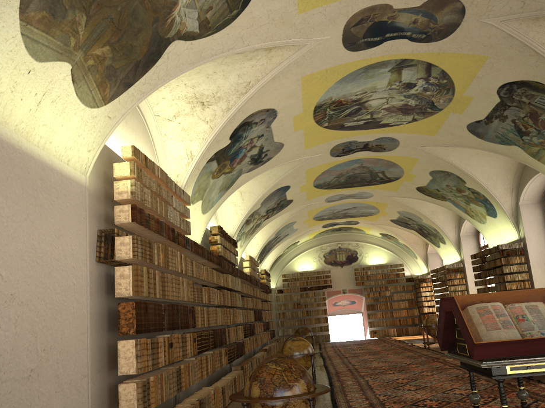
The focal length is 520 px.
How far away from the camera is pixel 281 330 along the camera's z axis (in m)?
35.5

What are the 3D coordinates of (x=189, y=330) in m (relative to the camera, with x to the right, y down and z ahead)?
(-2.10, 3.19, 13.13)

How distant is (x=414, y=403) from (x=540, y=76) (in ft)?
25.4

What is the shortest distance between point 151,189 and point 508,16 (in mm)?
7574

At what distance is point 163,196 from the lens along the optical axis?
388 inches

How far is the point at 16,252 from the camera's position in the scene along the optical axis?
5.68 metres

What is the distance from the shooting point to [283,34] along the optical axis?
983 centimetres

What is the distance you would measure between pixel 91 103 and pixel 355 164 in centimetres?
1435

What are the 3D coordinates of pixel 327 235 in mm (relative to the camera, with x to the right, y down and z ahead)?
(3928, 2282, 37413)

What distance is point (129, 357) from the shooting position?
7.64m

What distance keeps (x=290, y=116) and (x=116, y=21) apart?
7.52 metres

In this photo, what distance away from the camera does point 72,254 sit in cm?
702

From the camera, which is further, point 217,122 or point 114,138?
point 217,122

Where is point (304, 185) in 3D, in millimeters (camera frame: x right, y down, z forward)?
(1341, -779, 21616)

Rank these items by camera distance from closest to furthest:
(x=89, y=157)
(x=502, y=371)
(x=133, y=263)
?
(x=502, y=371)
(x=89, y=157)
(x=133, y=263)

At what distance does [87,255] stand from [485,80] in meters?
10.2

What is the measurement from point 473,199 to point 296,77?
1210cm

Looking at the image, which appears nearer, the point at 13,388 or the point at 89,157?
the point at 13,388

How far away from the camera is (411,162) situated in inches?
782

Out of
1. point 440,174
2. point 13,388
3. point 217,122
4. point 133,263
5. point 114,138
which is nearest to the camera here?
point 13,388

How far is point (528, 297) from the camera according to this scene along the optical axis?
629cm

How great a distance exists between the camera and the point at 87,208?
7.65m

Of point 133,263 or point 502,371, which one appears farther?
point 133,263
